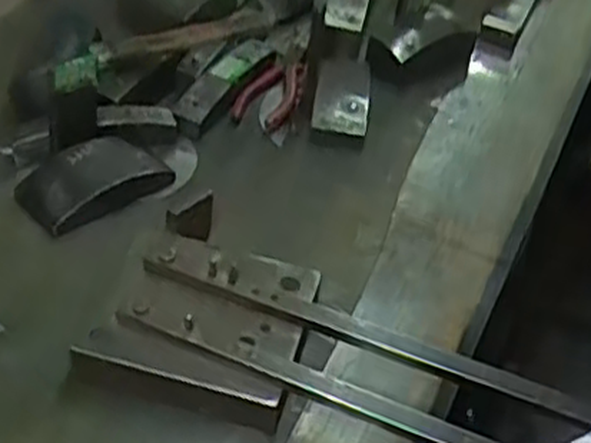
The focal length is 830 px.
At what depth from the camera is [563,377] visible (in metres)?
1.68

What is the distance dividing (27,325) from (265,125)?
30.2cm

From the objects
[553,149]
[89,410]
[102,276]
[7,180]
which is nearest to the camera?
[89,410]

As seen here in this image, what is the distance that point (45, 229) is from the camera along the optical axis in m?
0.63

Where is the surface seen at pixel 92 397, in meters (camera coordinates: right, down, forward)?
(-0.132, 0.115, 0.532)

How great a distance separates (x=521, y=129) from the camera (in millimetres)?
884

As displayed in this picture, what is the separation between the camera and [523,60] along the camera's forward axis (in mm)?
958

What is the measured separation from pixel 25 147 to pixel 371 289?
0.31 meters

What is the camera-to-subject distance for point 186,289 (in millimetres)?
560

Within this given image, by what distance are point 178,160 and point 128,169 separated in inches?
2.01

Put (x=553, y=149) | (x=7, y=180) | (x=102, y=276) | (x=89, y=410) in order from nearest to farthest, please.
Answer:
(x=89, y=410) → (x=102, y=276) → (x=7, y=180) → (x=553, y=149)

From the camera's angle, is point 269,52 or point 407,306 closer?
point 407,306

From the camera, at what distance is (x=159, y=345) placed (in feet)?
1.72

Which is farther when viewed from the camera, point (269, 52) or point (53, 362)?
point (269, 52)

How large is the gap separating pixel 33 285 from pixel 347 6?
0.45m

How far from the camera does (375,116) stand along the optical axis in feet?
2.52

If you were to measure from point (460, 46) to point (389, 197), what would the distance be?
302mm

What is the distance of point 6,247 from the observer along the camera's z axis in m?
0.62

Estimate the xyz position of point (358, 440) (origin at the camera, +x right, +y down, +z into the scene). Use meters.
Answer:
(0.040, 0.138, 0.520)

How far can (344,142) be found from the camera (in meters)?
0.77

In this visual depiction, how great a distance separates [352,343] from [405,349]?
1.37 inches

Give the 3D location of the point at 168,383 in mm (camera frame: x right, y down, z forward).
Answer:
(-82, 104, 528)

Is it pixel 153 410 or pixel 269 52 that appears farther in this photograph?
pixel 269 52
